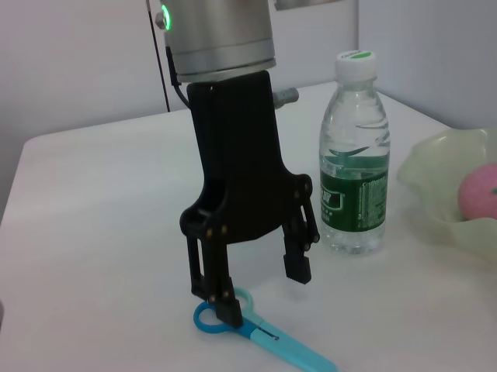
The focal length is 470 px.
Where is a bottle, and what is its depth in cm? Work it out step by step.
Pixel: (354, 139)
Endpoints: (354, 51), (354, 253)
Apparent span = 253 - 51 = 202 px
True span ≈ 17.9 cm
Distance = focal length × true span / apparent span = 470 × 17.9 / 202 = 41.6 cm
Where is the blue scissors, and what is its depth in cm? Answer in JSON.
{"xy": [256, 329], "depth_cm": 35.4}
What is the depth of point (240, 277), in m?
0.422
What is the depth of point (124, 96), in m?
0.818
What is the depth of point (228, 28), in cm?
25.7
